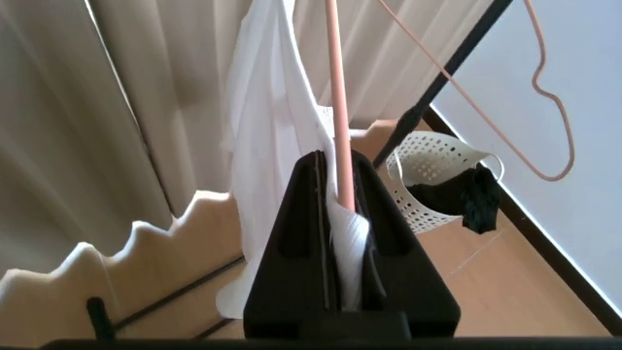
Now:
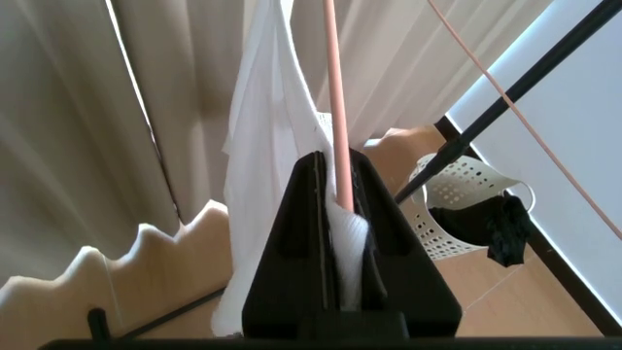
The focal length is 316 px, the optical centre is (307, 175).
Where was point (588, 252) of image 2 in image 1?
[556, 216]
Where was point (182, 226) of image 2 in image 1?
[174, 218]
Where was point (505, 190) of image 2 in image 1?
[478, 162]
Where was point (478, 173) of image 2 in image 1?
[452, 149]
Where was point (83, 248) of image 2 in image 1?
[78, 244]
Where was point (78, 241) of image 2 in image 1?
[74, 237]
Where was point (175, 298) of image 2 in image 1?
[171, 286]
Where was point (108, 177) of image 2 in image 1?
[98, 171]
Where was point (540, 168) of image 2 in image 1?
[510, 141]
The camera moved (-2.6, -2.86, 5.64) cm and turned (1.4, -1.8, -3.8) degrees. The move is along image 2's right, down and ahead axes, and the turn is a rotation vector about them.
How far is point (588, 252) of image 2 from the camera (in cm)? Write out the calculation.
In image 1: (556, 216)
Lens distortion: small
Without the rotation = (556, 216) rotated by (-1.4, 1.8, 3.8) degrees = (570, 242)
Shift in x = 570 - 588 = -18 px
Pixels from centre = 570 - 307 = 263 px
Depth = (focal length · move right - pixels from centre · move ahead) / shift = (316 · (-2.6) - 263 · 5.64) / (-18) = (-821.6 - 1483.32) / (-18) = -2304.92 / (-18) = 128.1 cm
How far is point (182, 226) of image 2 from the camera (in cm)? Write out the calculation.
In image 1: (174, 218)
Lens distortion: small
Without the rotation = (174, 218) rotated by (-1.4, 1.8, 3.8) degrees = (182, 217)
Shift in y = 217 - 226 = -9 px, too small to triangulate
Depth ≈ 116.8 cm
